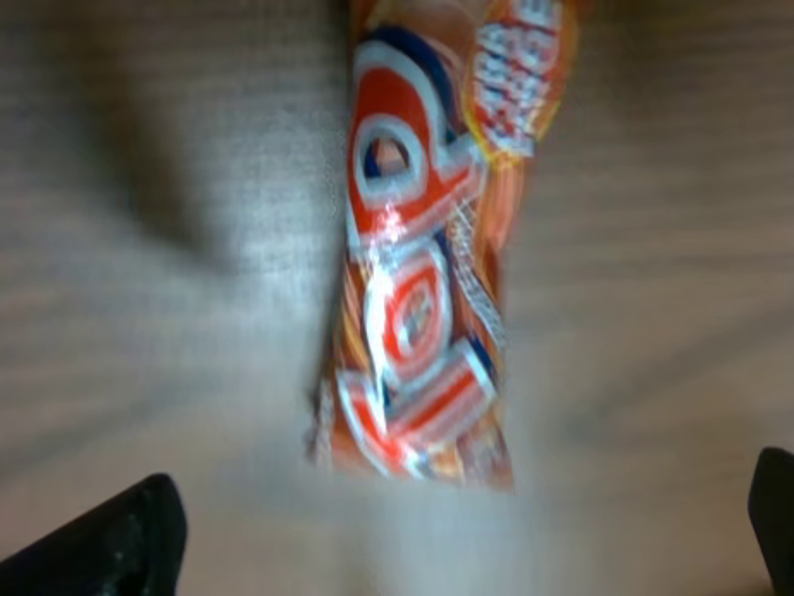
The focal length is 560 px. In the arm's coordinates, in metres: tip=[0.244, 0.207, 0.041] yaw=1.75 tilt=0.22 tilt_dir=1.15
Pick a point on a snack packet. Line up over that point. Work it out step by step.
Snack packet: pixel (462, 61)
Going straight down, the gripper lands at: (413, 336)
Gap right in the image ≈ 0.008 m
Gap up in the image ≈ 0.066 m
Image right, in the arm's axes = (cos(yaw), sin(yaw)) = (cos(1.75), sin(1.75)) = (-0.178, 0.984)
Image up, in the arm's axes = (-sin(yaw), cos(yaw)) = (-0.984, -0.178)
Move = gap right × image right + gap up × image up = 0.008 × (-0.178, 0.984) + 0.066 × (-0.984, -0.178) = (-0.066, -0.004) m
New position = tip + move = (0.244, 0.207) + (-0.066, -0.004) = (0.178, 0.203) m
Length of the move = √((-0.066)² + (-0.004)²) = 0.066 m
Lined up before moving (within 0.02 m)? 0.066 ≥ 0.02, so no
